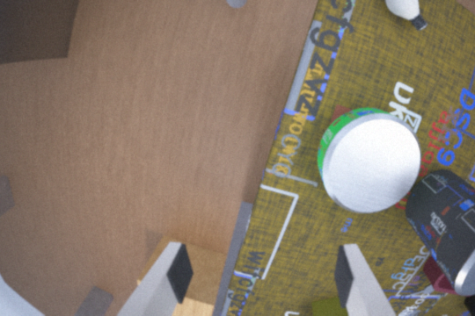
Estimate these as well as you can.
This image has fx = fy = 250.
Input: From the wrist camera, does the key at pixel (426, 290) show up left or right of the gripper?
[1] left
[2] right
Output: 2
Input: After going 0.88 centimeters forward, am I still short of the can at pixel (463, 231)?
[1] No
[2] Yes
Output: 2
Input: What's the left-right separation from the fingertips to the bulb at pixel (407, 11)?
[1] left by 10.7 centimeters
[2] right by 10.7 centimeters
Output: 2
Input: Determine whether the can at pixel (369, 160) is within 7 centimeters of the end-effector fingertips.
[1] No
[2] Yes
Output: 1
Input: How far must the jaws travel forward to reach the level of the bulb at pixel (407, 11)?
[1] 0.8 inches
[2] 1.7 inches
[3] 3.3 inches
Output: 3
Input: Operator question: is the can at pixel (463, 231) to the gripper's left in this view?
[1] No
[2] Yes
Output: 1
